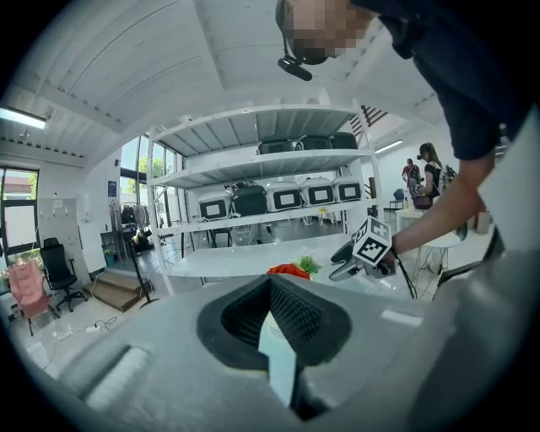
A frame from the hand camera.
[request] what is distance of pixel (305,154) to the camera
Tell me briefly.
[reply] 83.0 cm or so.
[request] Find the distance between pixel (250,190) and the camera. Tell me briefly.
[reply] 103.8 cm from the camera.
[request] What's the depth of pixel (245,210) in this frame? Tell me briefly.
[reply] Somewhere near 102.2 cm.
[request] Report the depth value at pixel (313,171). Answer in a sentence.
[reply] I'd estimate 138.5 cm.
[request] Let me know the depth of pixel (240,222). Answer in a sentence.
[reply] I'd say 86.1 cm.
